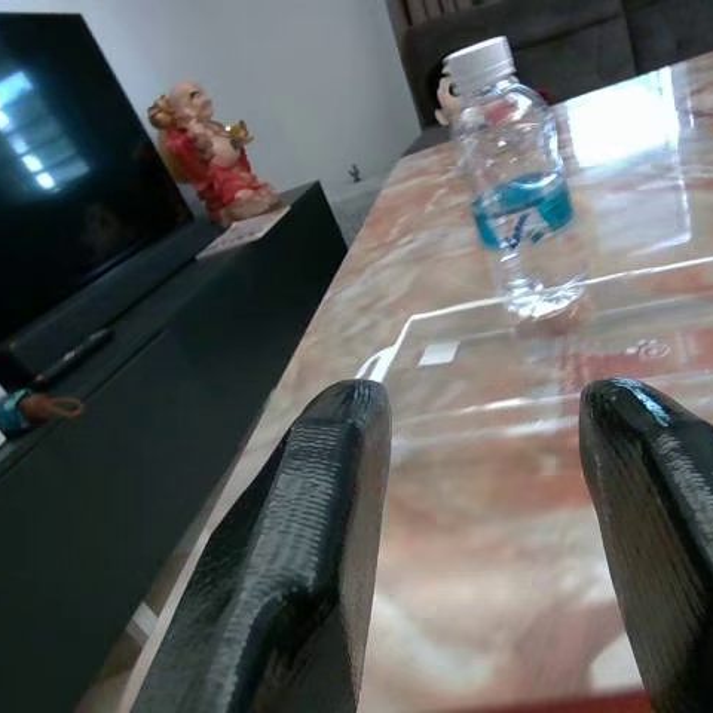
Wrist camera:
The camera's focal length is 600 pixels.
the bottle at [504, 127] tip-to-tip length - 13.3 centimeters
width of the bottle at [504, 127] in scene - 4.5 centimeters
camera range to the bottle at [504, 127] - 27.6 centimeters
